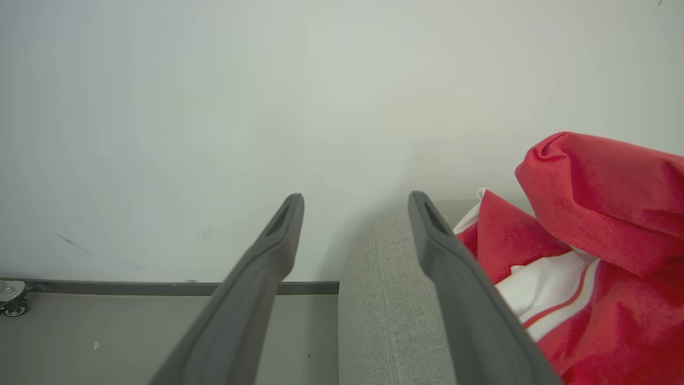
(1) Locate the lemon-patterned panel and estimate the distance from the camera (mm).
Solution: Not in view.
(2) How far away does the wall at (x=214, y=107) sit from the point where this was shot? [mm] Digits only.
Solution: 329
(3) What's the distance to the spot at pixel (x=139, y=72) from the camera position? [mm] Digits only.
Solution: 299
